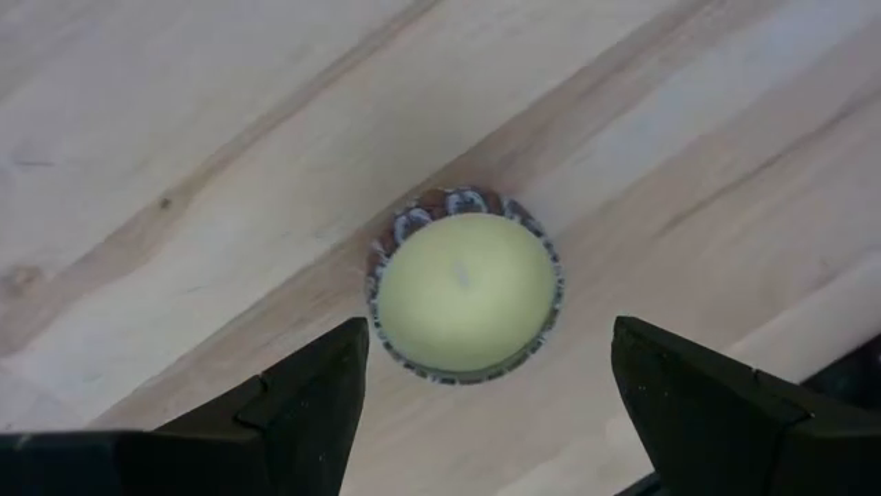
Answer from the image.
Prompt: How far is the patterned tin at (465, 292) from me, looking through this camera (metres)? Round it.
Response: It's roughly 0.14 metres from the lens.

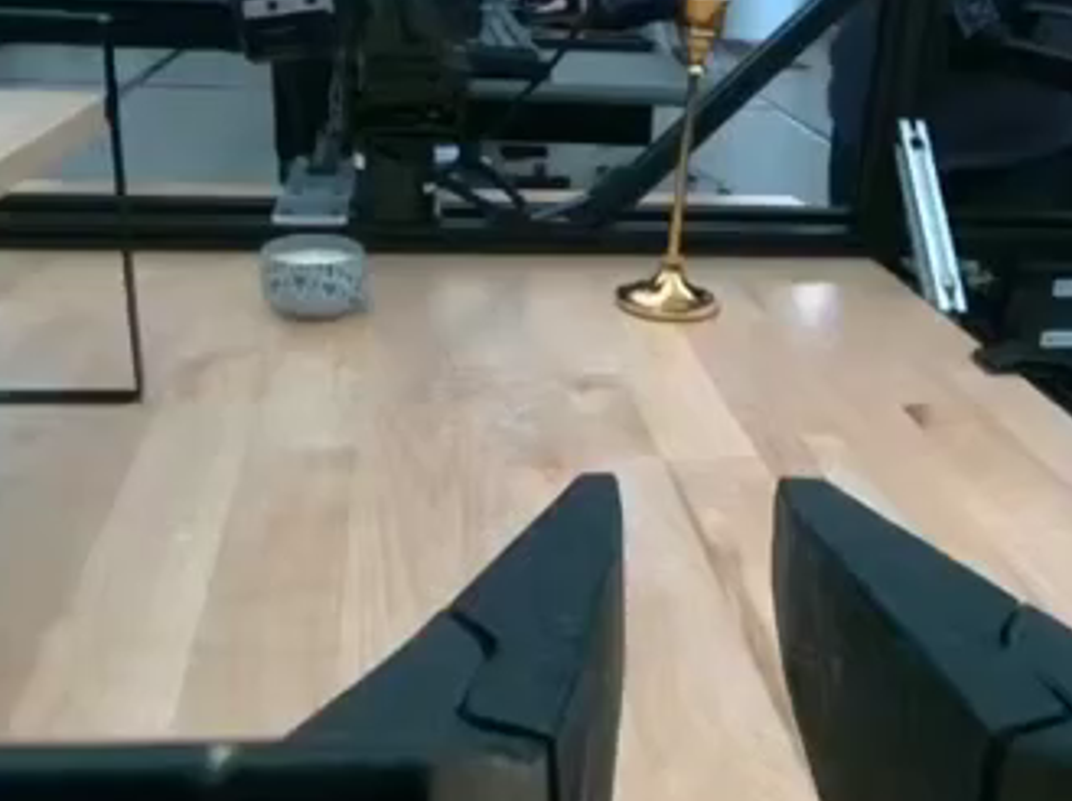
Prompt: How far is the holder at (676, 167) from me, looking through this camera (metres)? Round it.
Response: It's roughly 0.72 metres from the lens.

